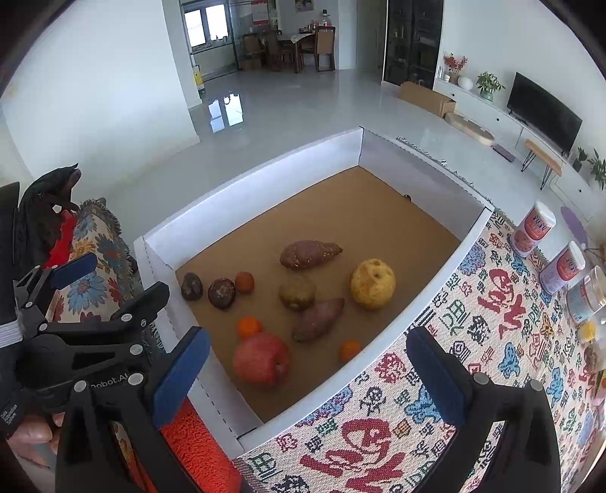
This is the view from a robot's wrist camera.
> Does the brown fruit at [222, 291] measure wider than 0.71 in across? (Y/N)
Y
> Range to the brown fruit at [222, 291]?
About 31 cm from the camera.
